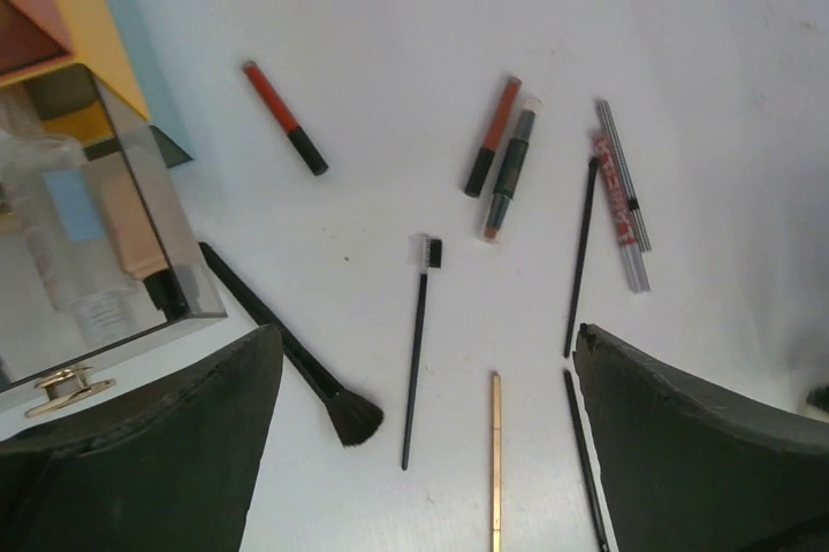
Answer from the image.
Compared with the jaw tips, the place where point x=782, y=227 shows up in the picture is higher.
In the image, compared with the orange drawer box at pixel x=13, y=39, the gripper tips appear lower.
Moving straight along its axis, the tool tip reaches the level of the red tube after 0.258 m.
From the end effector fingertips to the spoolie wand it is 0.231 m.
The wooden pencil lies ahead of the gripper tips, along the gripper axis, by 0.048 m.
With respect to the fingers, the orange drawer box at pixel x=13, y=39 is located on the left.
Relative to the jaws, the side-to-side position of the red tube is 0.112 m left.
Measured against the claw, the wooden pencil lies right.
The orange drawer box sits 0.215 m from the camera.
